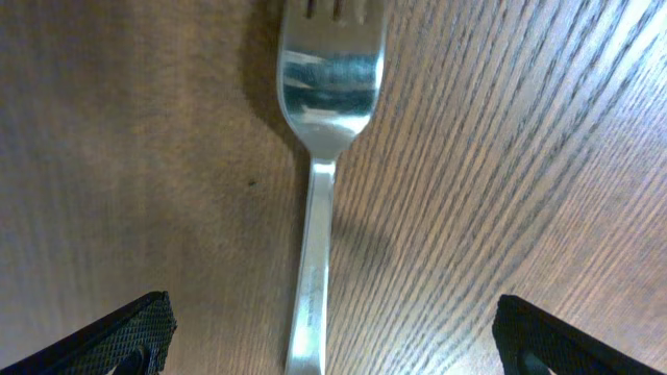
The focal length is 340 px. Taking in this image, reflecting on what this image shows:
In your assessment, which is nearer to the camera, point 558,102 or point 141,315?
point 141,315

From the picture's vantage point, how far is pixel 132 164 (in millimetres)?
119

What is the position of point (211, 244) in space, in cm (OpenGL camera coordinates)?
(-4.6, -2.3, -13.1)

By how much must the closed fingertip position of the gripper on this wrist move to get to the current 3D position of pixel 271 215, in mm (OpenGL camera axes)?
(-21, 24, -30)

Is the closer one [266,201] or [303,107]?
[303,107]

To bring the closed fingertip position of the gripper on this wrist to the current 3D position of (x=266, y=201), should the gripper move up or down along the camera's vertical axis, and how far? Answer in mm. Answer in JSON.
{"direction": "up", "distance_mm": 29}

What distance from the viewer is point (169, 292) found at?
142mm

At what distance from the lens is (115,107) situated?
11.0 centimetres

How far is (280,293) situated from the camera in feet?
0.458

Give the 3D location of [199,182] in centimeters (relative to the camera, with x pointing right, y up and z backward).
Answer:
(-4.7, 0.1, -12.0)

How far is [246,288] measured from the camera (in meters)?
0.139

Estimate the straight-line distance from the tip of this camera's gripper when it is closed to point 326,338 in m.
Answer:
0.063

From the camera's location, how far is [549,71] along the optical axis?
0.100 metres

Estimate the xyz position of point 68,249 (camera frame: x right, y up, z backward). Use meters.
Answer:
(-0.106, -0.026, -0.135)

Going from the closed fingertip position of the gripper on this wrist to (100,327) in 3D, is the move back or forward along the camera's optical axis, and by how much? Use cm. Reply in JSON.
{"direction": "back", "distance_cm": 2.5}

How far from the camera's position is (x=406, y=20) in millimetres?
96

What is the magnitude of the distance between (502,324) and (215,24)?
0.117m

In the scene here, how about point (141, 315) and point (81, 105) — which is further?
point (81, 105)

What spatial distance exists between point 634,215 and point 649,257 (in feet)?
0.070

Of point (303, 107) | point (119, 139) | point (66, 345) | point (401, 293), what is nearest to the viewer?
point (66, 345)

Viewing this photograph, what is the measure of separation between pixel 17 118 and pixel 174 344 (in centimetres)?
11.0

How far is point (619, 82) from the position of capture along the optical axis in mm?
101

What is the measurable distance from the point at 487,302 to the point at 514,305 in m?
0.057

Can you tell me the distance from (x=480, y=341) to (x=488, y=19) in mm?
127

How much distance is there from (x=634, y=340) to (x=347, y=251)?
0.129 meters

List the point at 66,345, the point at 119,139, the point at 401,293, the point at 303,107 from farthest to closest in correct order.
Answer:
the point at 401,293, the point at 119,139, the point at 303,107, the point at 66,345

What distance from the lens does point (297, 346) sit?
0.147m
